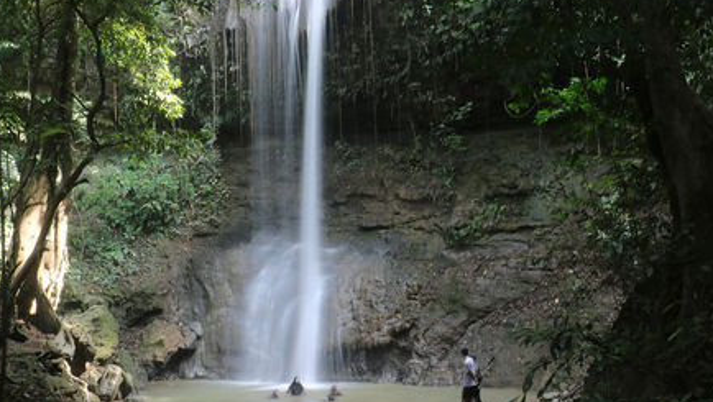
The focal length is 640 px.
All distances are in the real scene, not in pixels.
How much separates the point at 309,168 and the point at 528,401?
10467 millimetres

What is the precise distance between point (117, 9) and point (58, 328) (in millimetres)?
5814

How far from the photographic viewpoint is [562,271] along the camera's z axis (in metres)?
14.7

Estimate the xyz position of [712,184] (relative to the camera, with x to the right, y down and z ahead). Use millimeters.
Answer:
(2651, -117, 4946)

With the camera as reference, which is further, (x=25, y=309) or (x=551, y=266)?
(x=551, y=266)

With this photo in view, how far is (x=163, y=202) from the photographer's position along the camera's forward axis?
19.3 m

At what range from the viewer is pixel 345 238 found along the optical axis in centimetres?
1798

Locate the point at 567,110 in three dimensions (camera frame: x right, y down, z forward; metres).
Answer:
(2.09, -0.89, 6.54)

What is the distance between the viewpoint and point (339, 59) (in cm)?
1928

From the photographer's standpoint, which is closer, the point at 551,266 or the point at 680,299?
the point at 680,299

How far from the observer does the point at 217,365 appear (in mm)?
15965

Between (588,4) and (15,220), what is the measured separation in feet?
13.0

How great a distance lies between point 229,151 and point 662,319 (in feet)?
57.2

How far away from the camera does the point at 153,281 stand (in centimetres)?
1694

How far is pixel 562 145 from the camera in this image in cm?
1680

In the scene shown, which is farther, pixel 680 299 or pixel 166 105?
pixel 166 105

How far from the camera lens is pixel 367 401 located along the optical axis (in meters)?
12.0

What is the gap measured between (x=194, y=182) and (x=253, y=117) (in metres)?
2.80

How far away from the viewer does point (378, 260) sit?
1685cm

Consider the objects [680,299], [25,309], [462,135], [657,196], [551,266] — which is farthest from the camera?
[462,135]

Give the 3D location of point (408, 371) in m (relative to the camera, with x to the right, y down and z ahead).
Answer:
(1.16, 3.85, 14.36)

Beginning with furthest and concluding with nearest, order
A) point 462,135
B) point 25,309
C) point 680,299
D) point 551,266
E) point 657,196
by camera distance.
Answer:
point 462,135
point 551,266
point 25,309
point 657,196
point 680,299

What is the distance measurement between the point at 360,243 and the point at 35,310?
30.6 ft
